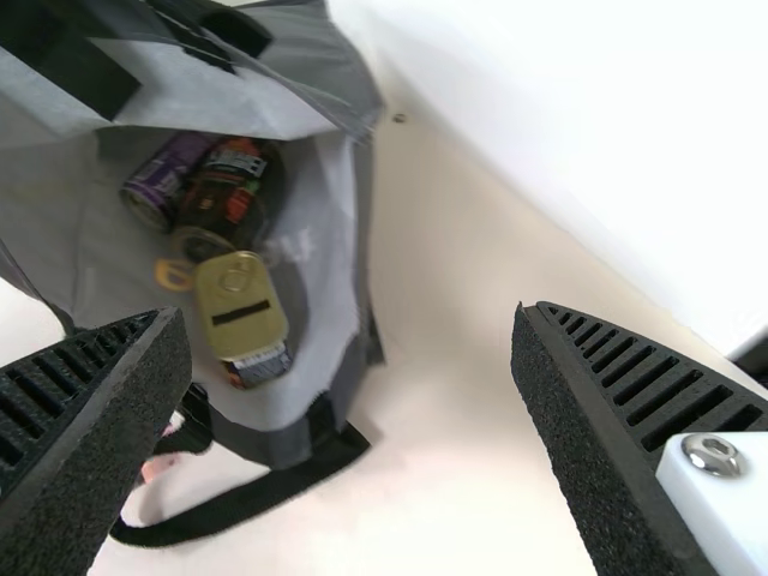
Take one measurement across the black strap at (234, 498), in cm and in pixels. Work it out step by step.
Actual size ≈ 17.1 cm
Edges: (124, 543), (369, 444)
Size in pixels = √((369 − 124)² + (543 − 444)²) = 264 px
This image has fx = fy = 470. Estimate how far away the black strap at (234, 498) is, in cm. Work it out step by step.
Distance = focal length × actual size ÷ size in pixels = 470 × 17.1 ÷ 264 = 30.4 cm
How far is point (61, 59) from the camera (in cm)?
18.5
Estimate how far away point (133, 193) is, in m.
0.424
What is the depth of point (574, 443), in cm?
8.0
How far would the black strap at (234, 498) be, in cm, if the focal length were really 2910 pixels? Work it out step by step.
Distance = focal length × actual size ÷ size in pixels = 2910 × 17.1 ÷ 264 = 188.5 cm
